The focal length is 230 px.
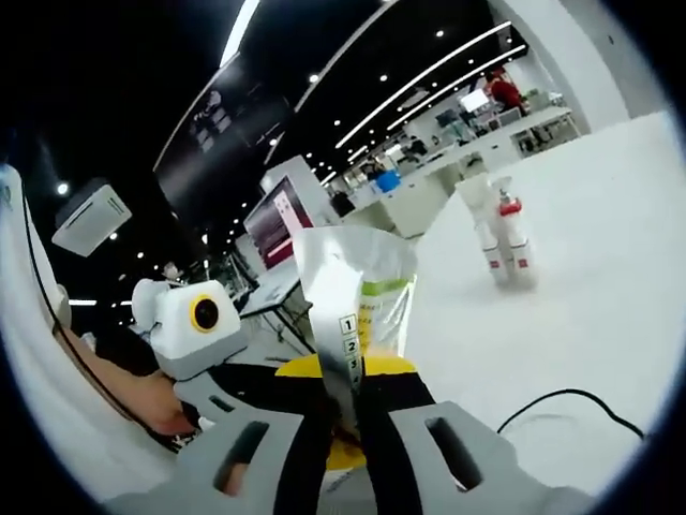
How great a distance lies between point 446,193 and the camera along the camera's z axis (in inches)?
108.60

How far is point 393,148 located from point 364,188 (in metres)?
2.130

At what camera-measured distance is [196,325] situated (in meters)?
0.126

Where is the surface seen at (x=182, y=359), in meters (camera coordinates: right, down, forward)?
(-0.106, 0.070, 0.108)

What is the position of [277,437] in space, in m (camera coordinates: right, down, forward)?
(-0.019, 0.052, 0.047)

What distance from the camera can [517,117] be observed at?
2185 millimetres

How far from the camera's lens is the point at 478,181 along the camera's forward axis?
0.288m

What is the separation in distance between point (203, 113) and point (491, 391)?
3.107ft

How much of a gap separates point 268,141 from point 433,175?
8.483ft

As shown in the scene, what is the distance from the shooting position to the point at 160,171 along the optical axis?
638 mm

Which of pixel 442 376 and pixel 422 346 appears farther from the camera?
pixel 422 346

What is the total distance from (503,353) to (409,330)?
0.190m

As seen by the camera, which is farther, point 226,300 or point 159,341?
point 226,300

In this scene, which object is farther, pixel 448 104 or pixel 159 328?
pixel 448 104

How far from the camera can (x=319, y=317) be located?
7.7cm

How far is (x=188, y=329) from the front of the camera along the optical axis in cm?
11.9

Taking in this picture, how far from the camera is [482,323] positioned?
0.932ft
